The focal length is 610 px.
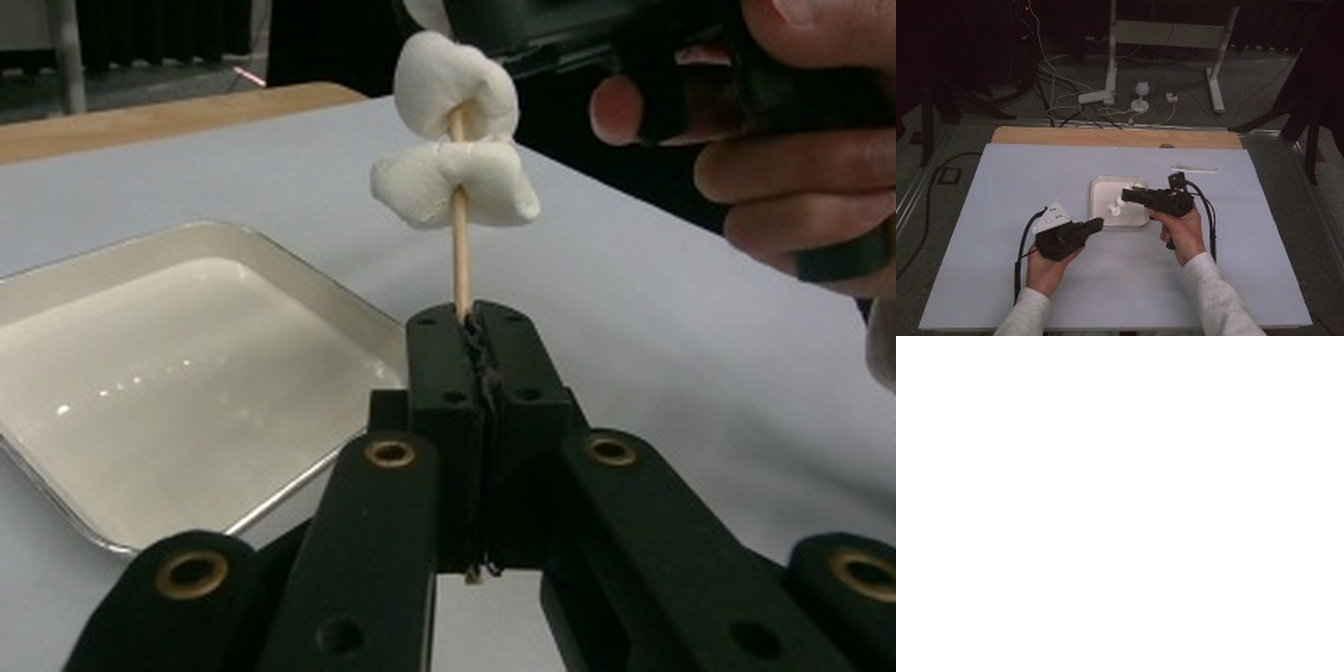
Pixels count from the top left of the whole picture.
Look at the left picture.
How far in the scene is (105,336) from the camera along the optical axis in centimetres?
24.4

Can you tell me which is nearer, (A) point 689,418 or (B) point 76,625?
(B) point 76,625

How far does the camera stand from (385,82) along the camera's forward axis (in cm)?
111.1

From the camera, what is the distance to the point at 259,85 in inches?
87.74

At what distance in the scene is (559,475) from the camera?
0.07 metres

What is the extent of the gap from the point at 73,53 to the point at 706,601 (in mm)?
1851

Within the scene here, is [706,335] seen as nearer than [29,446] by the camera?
No

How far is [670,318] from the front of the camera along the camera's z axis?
0.38 m

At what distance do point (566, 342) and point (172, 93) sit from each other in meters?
2.08

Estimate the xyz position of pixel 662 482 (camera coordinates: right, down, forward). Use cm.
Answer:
(2.4, 1.6, 7.0)

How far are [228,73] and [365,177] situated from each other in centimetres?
214.7

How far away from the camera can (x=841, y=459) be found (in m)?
0.31

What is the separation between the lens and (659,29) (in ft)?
0.59

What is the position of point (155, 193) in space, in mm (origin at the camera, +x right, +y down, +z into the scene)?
(-170, -82, 342)

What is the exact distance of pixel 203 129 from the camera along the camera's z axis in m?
0.46

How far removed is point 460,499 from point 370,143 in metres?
0.44

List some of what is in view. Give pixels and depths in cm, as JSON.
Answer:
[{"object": "skewer", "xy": [457, 212], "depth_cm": 10.4}]

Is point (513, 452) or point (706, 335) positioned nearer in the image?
point (513, 452)
